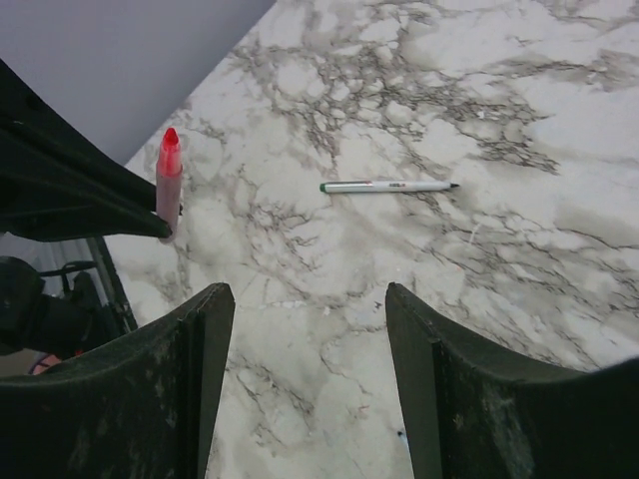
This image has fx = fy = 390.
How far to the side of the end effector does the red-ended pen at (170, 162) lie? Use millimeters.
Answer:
left by 56 mm
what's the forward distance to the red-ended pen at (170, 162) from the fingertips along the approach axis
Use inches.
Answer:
1.8 in
